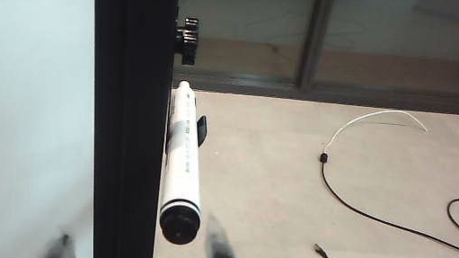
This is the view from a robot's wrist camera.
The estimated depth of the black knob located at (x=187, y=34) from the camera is 18.1 centimetres.
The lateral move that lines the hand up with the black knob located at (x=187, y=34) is 1.0 centimetres right.
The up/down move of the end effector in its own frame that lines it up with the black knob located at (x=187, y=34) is 0.5 centimetres up.
